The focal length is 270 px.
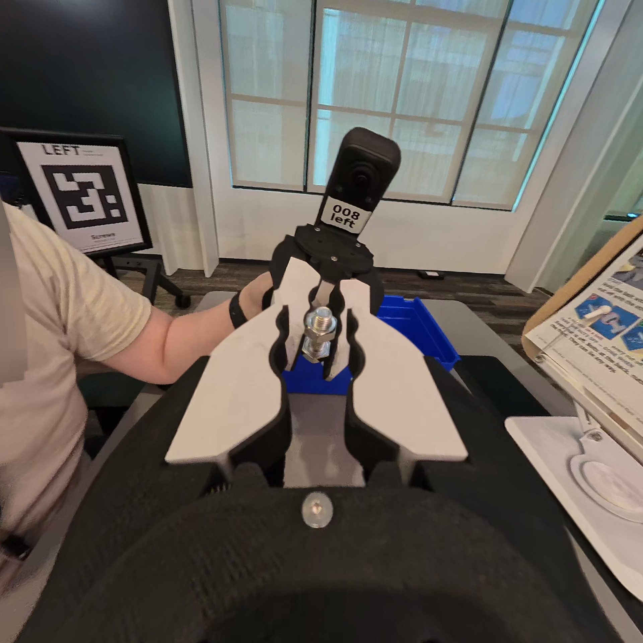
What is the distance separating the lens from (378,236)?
114.82 inches

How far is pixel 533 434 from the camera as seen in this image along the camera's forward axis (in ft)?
1.392

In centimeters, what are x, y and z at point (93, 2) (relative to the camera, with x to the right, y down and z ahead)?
(-79.4, -111.2, 94.2)

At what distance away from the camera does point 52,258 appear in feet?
0.979

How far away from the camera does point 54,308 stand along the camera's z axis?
0.988 feet

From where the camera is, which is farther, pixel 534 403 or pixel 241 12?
pixel 241 12

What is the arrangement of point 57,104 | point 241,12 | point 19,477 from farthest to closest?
point 241,12 > point 57,104 > point 19,477

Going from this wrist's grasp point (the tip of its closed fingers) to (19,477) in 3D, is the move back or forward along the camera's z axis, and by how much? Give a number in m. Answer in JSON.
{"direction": "forward", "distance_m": 0.132}

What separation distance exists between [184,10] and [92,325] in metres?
2.720

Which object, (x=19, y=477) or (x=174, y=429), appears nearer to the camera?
(x=174, y=429)

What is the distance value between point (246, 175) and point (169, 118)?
1603 mm

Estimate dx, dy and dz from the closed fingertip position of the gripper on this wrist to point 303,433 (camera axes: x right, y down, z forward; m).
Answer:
(-0.025, 0.172, 0.253)

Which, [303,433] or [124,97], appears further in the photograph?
[124,97]

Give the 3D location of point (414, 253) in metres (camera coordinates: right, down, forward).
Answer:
(1.045, -0.762, 3.032)

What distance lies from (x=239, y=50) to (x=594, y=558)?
3226 mm

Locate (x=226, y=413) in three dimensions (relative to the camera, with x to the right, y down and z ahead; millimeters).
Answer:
(-26, 25, 74)

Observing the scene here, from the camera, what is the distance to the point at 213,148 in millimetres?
2424

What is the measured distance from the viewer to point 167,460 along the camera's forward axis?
0.062 m

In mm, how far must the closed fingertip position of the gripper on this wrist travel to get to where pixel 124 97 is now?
1504

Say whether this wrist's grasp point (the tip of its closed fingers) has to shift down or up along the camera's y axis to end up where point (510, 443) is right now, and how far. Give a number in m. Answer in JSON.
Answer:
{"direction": "down", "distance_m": 0.036}

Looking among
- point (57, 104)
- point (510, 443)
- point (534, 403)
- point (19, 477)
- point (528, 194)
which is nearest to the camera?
point (510, 443)

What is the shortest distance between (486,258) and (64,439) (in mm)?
3684

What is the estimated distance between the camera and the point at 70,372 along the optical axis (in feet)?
1.095

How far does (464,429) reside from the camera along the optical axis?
0.228 feet

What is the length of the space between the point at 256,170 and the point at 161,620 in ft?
9.932

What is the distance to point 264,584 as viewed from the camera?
4.1 cm

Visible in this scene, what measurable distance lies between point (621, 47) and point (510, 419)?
11.824 feet
